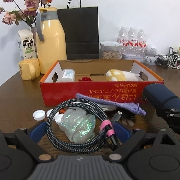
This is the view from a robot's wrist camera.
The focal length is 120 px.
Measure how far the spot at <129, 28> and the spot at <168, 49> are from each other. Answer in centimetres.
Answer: 36 centimetres.
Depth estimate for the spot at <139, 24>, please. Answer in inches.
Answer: 26 inches.
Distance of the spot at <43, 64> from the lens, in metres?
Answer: 0.50 metres.
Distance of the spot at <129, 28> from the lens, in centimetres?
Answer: 67 centimetres.
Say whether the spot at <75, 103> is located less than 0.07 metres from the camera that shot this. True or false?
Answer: False.
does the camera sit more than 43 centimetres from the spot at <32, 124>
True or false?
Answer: False.
